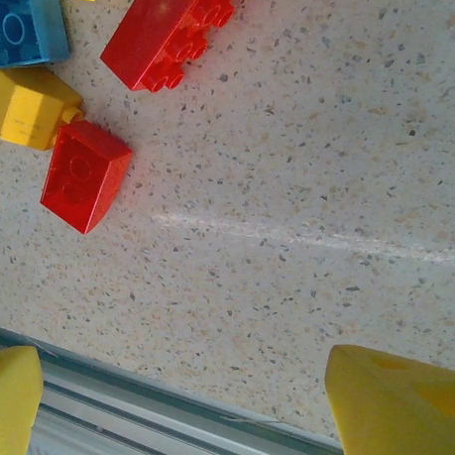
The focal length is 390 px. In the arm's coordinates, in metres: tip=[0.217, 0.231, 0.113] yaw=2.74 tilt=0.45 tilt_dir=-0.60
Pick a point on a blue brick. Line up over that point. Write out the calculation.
Blue brick: at (7, 28)
Going straight down, the gripper lands at: (276, 220)
Error right in the picture ≈ -0.125 m
Error up in the picture ≈ 0.086 m
Picture right, in the arm's axes = (cos(yaw), sin(yaw)) = (cos(2.74), sin(2.74)) = (-0.920, 0.391)
Picture up, in the arm's axes = (-sin(yaw), cos(yaw)) = (-0.391, -0.920)
Move = error right × picture right + error up × picture up = -0.125 × (-0.920, 0.391) + 0.086 × (-0.391, -0.920) = (0.081, -0.128) m
Target = tip + move = (0.217, 0.231) + (0.081, -0.128) = (0.298, 0.103) m
Distance to move = √(0.081² + (-0.128)²) = 0.151 m
Lined up before the move (within 0.02 m)? 0.151 ≥ 0.02, so no
